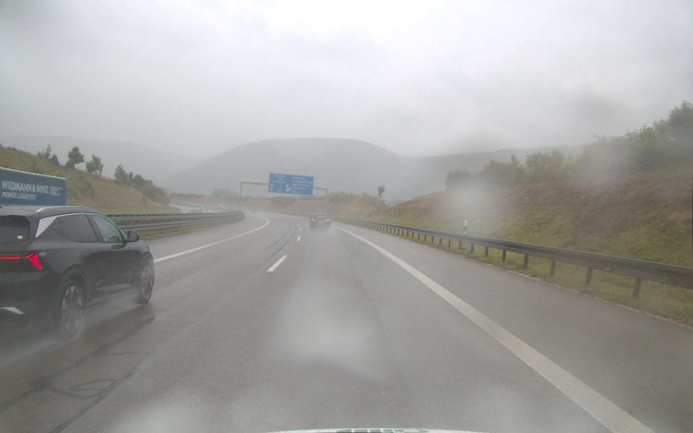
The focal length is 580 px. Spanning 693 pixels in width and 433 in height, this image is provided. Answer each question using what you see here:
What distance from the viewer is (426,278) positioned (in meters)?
13.8

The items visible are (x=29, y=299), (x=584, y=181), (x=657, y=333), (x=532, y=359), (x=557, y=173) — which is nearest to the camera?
(x=29, y=299)

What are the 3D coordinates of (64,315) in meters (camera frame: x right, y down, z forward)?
(-3.15, 1.07, 6.38)

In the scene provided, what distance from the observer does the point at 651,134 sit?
26.0 meters

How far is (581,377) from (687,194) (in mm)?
16877

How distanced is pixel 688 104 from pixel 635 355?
67.5ft

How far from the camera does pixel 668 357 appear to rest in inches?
247

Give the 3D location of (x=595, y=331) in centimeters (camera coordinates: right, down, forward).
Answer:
(321, 149, 770)

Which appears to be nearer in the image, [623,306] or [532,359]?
[532,359]

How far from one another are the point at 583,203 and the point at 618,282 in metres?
14.1

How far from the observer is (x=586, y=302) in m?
10.2

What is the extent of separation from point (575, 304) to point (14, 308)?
8221 mm

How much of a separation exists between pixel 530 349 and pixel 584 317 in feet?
8.40

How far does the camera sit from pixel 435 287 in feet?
39.5

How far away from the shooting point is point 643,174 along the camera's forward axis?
25.2 m

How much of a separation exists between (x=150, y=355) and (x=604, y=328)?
225 inches

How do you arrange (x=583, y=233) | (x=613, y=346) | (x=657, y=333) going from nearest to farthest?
(x=613, y=346) → (x=657, y=333) → (x=583, y=233)

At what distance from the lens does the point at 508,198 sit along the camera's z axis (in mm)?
38918

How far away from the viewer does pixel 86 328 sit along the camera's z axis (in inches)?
286

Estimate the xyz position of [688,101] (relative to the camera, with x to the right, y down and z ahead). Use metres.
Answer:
(13.40, -4.21, 23.22)

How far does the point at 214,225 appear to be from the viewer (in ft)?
193

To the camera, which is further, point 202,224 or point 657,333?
point 202,224

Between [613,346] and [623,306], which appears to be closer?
[613,346]
